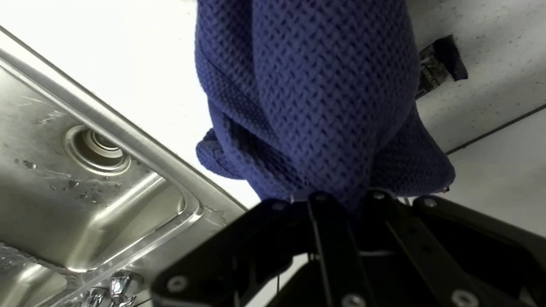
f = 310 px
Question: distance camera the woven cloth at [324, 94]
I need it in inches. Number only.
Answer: 4.9

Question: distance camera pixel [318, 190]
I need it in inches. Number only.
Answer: 5.1

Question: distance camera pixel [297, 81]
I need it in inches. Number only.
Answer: 5.0

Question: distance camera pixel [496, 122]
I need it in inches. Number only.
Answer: 13.4

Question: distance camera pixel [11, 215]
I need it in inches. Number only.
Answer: 22.5

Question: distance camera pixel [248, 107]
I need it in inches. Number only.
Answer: 5.9

